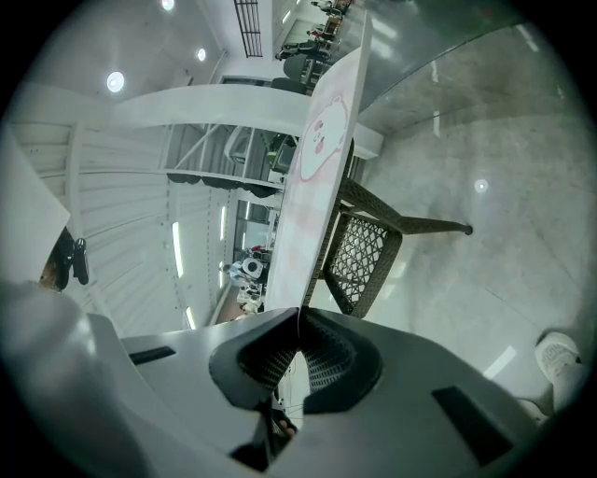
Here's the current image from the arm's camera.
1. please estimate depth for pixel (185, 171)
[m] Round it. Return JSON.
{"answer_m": 0.95}
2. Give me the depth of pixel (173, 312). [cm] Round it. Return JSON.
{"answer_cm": 258}
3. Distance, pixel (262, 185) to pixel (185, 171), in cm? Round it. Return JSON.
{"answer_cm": 70}
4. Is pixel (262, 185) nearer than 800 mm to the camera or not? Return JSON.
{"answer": false}
